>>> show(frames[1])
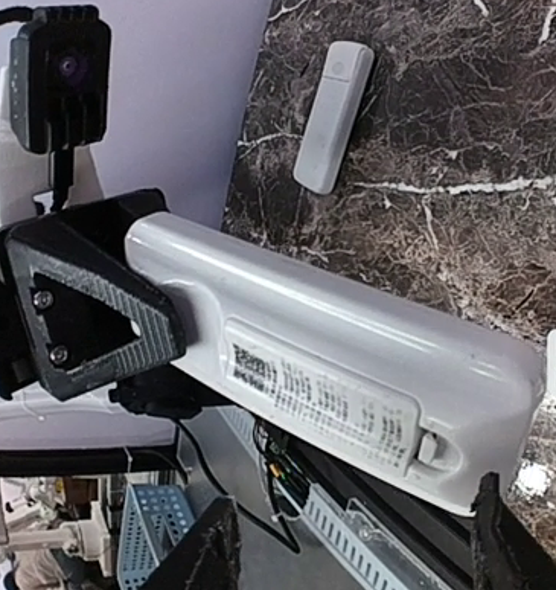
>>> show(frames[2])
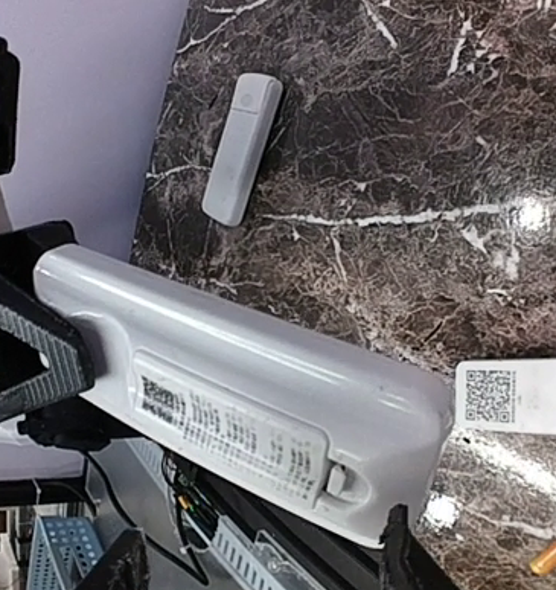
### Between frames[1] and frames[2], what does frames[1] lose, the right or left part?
right

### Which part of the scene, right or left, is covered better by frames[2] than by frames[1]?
right

